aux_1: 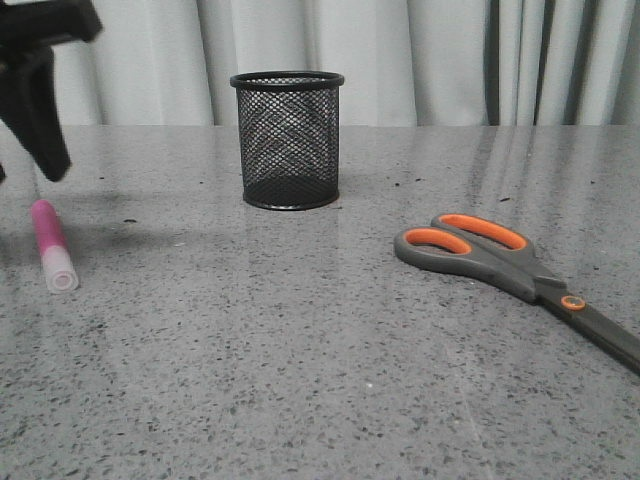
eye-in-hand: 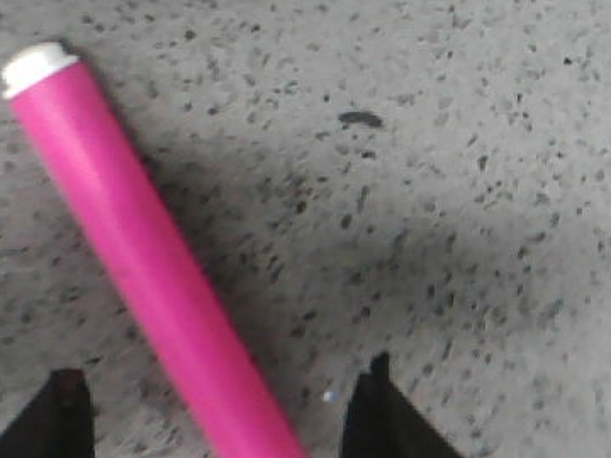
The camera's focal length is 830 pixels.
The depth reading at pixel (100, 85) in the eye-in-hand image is 16.3 centimetres.
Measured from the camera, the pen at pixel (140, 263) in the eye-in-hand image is 15.5 centimetres away.
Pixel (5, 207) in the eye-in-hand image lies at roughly 16.0 centimetres from the camera.
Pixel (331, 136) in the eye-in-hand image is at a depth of 17.7 centimetres.
